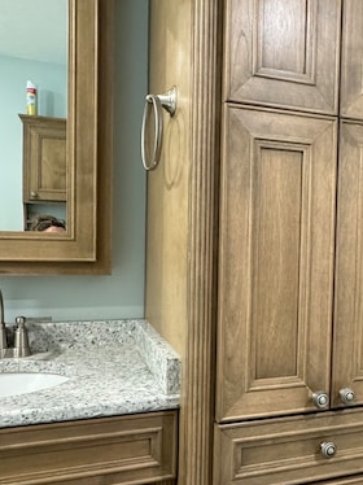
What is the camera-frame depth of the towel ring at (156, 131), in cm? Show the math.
Edge pixels: (162, 93), (149, 172)
Real size across the view ~ 20.1 cm
Size in the image = sqrt((162 - 149)**2 + (172 - 93)**2) = 80 px
Focal length ~ 490 px
Depth = focal length * real size / size in the image = 490 * 20.1 / 80 = 123.1 cm
